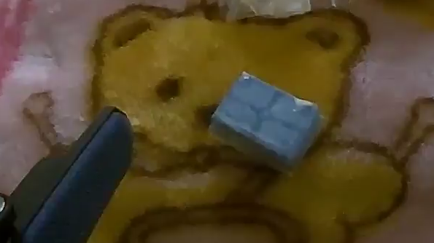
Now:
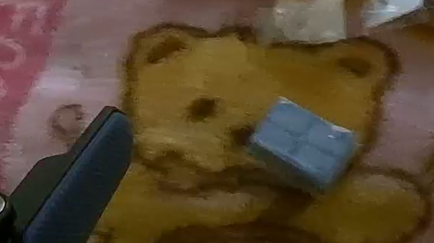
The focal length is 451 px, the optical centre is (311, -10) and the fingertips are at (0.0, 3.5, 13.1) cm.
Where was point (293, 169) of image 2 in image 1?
[257, 146]
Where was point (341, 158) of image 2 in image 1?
[306, 132]
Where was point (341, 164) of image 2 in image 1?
[306, 138]
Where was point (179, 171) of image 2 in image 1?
[146, 152]
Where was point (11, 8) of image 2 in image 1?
out of view
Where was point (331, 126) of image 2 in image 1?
[295, 100]
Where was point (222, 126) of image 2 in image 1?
[189, 105]
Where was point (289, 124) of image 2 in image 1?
[252, 99]
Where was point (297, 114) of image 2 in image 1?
[259, 89]
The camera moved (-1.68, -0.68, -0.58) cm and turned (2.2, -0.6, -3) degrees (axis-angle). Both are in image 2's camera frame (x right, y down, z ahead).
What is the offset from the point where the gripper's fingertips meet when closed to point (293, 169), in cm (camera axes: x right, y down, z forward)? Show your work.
Same point in image 1: (257, 146)
Lens distortion: large, but it mostly cancels out here
Without the rotation = (257, 146) rotated by (-2.2, 0.6, 3) degrees = (252, 162)
Shift in x = 252 − 293 = -41 px
Pixels from centre = 252 − 311 = -59 px
Depth = (focal length × move right − pixels from centre × move ahead) ÷ shift = (451 × (-1.68) − (-59) × (-0.58)) ÷ (-41) = (-757.68 − 34.22) ÷ (-41) = -791.9 ÷ (-41) = 19.3 cm
Right of the camera ≈ -0.8 cm
Down from the camera ≈ 8.1 cm
Offset = (right, down, depth) − fingertips = (-0.8, 8.1, 19.3) − (0.0, 3.5, 13.1) = (-0.8, 4.6, 6.2) cm
Between the fingers? no
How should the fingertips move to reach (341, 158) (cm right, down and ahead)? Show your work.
Same point in image 1: (306, 132)
Lens distortion: small
Without the rotation = (306, 132) rotated by (-2.2, 0.6, 3) degrees = (303, 151)
Shift in x = 303 − 341 = -38 px
Pixels from centre = 303 − 311 = -8 px
Depth = (focal length × move right − pixels from centre × move ahead) ÷ shift = (451 × (-1.68) − (-8) × (-0.58)) ÷ (-38) = (-757.68 − 4.64) ÷ (-38) = -762.32 ÷ (-38) = 20.1 cm
Right of the camera ≈ 1.4 cm
Down from the camera ≈ 7.9 cm
Offset = (right, down, depth) − fingertips = (1.4, 7.9, 20.1) − (0.0, 3.5, 13.1) = (1.4, 4.4, 7.0) cm
Between the fingers? no
